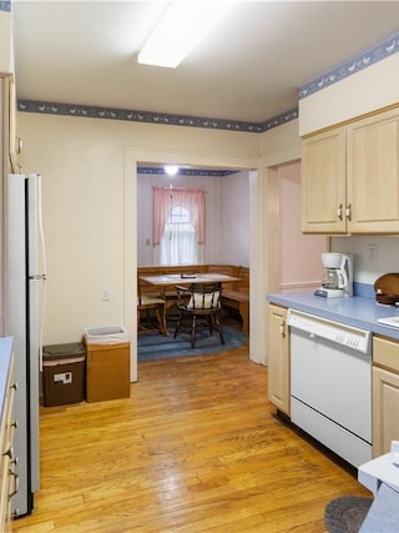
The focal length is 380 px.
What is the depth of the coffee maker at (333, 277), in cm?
276.0
